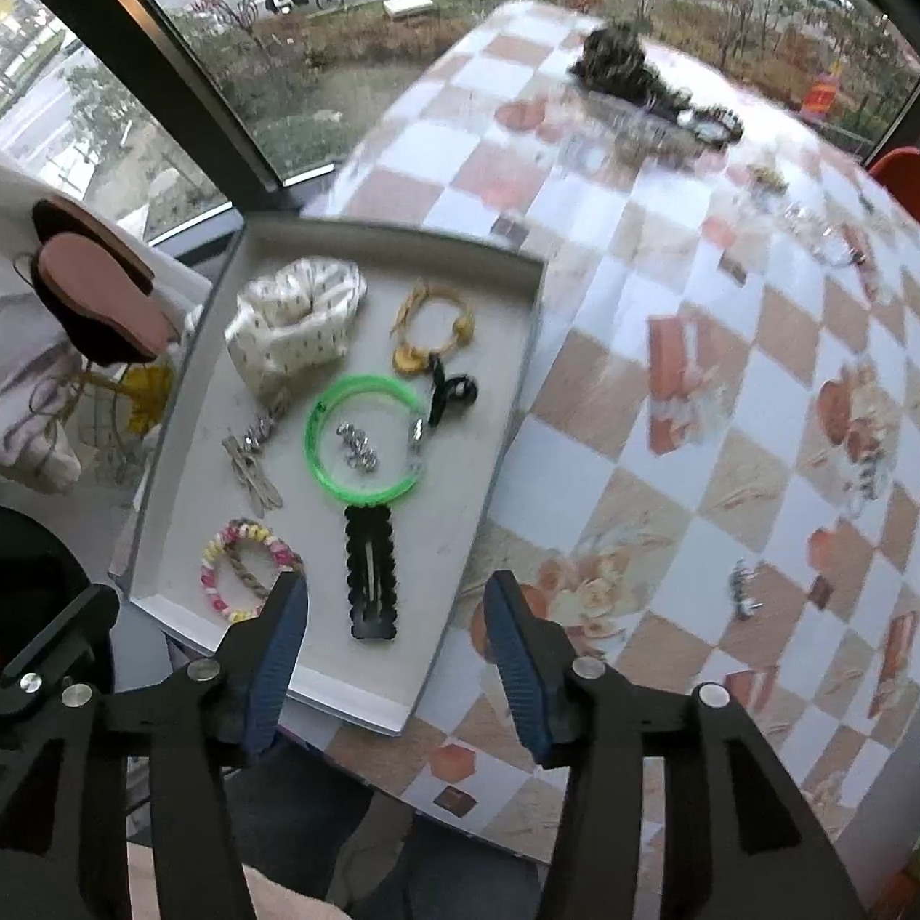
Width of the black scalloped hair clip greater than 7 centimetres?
no
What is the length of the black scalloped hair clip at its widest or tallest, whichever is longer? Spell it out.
eight centimetres
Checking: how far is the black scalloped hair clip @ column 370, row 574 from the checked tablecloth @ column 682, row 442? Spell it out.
twenty-one centimetres
